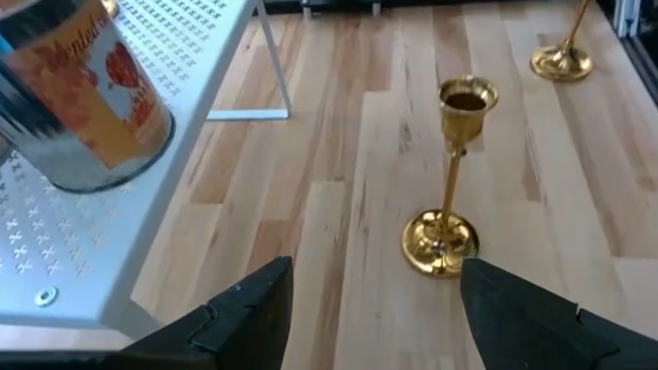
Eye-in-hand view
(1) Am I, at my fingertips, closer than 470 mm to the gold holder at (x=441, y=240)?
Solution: yep
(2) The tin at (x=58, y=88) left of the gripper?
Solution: yep
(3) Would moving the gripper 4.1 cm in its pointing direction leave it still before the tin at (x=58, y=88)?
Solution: yep
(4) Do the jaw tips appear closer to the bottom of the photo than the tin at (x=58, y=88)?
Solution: yep
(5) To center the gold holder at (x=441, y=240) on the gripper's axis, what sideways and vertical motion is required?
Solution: right 72 mm and down 75 mm
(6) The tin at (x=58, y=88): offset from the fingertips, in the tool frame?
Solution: left 135 mm, up 51 mm and forward 78 mm
